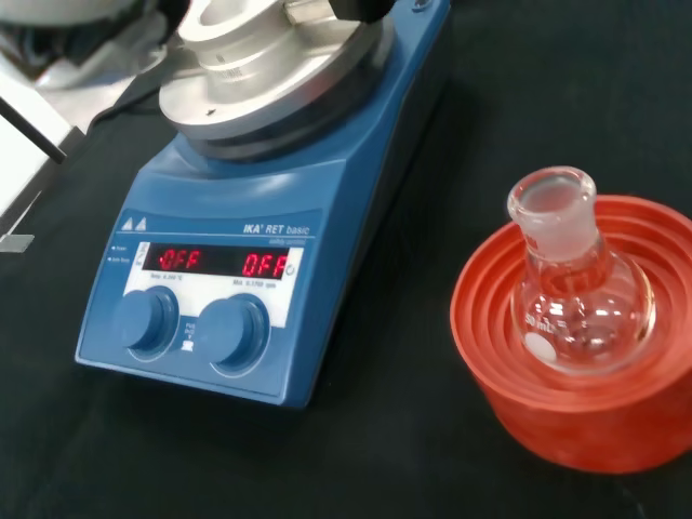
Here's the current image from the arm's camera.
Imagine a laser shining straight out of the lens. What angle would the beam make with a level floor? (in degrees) roughly 42°
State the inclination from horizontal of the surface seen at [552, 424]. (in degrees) roughly 89°
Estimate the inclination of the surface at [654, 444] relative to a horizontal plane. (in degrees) roughly 88°
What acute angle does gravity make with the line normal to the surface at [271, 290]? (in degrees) roughly 19°
